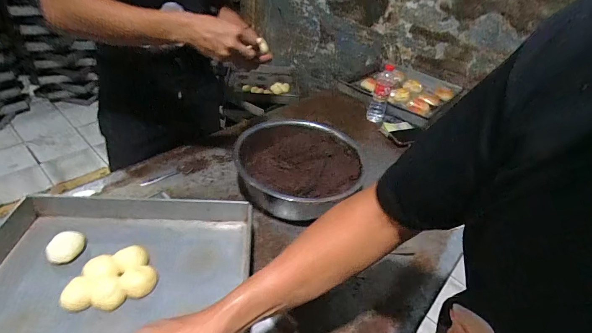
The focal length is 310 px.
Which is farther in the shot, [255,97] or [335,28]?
[335,28]

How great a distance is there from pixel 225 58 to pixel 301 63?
5.305ft

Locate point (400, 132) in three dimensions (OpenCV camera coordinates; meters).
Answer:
(0.410, -0.133, 1.229)

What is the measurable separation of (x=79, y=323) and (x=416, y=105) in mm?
1334

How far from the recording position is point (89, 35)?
2.160ft

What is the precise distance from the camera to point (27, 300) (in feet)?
1.692

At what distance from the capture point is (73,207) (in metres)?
0.654

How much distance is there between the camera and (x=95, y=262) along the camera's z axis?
0.556 meters

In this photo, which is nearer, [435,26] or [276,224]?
[276,224]

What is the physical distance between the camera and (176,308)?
0.561 meters

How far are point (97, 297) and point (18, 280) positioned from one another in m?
0.146

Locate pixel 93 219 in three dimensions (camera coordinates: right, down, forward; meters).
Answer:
(-0.428, 0.113, 0.661)

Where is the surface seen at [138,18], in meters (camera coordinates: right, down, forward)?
(-0.319, -0.301, 0.635)

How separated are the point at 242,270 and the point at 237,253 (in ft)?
0.128

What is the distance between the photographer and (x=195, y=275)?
0.601 metres

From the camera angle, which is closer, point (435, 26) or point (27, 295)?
point (27, 295)

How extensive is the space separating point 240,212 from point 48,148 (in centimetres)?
221.2

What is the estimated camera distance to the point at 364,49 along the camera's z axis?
81.44 inches

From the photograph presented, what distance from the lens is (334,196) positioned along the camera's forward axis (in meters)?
0.705

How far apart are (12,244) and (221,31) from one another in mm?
569

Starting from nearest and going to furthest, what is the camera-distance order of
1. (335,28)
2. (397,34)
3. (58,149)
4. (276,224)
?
1. (276,224)
2. (397,34)
3. (335,28)
4. (58,149)

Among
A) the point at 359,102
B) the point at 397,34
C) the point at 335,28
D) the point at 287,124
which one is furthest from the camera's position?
the point at 335,28

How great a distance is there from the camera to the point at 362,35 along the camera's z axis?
188.7cm
